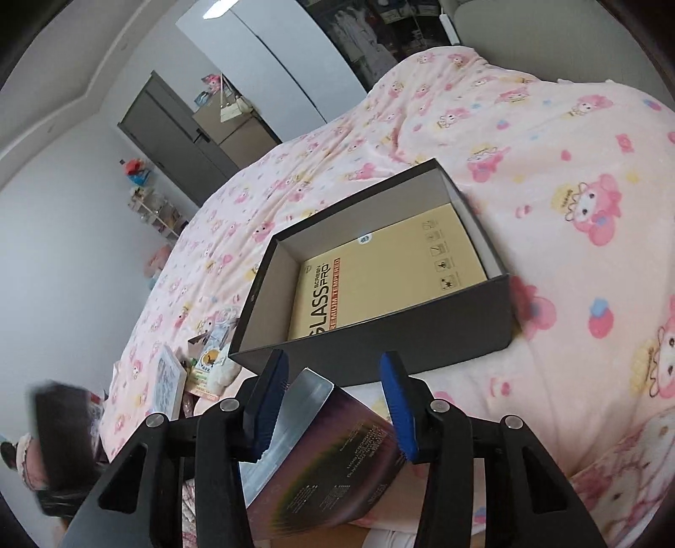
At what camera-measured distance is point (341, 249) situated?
15.84 inches

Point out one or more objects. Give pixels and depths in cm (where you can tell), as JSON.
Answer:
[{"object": "dark open box", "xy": [422, 333]}, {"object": "flat purple-and-silver packet", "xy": [329, 455]}, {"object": "pink patterned bedspread", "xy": [570, 169]}, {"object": "yellow screen-protector pack", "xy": [388, 274], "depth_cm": 31.7}]

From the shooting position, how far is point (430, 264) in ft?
0.942

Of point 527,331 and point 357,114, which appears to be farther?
point 357,114

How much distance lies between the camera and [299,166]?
816 mm

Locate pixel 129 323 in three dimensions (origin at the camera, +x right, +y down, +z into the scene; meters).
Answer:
(-1.832, 0.303, 1.784)

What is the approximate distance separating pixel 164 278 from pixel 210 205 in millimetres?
450

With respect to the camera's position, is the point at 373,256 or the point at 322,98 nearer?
the point at 373,256

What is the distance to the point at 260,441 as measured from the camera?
67 millimetres

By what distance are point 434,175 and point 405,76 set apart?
0.777 metres

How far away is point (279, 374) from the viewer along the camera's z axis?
9.7 centimetres

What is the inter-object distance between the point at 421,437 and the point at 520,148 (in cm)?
39.6

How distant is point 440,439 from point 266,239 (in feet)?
2.018

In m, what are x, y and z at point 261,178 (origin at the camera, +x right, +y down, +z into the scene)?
(-0.295, -0.448, 0.956)

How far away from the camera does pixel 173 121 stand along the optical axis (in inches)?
74.44

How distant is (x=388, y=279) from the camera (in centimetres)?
31.2

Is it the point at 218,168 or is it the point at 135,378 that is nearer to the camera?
the point at 135,378

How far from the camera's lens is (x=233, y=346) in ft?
0.893
